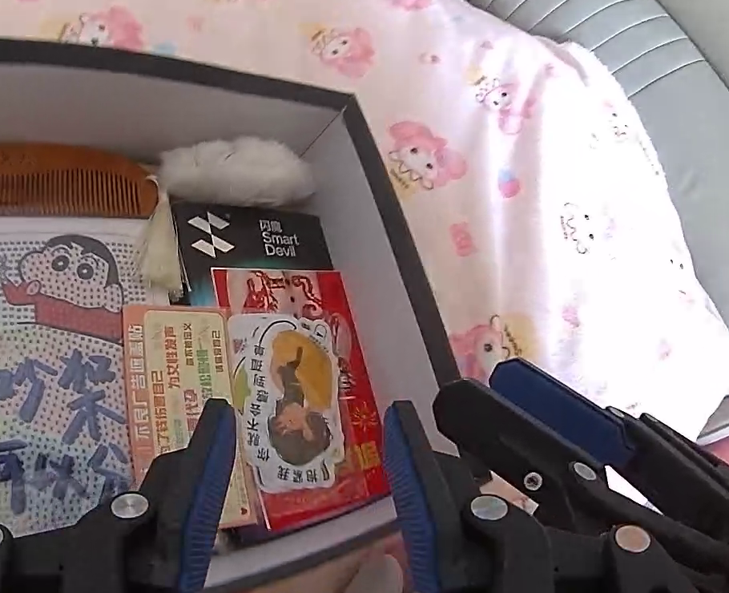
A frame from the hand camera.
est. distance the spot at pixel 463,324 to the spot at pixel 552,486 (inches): 10.8
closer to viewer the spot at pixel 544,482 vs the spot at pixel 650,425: spot at pixel 544,482
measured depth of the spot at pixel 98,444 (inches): 7.2
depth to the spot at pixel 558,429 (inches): 6.4
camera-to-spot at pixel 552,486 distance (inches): 4.5
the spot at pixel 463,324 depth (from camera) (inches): 15.1
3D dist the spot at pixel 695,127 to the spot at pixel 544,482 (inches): 28.8
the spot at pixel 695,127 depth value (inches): 23.4
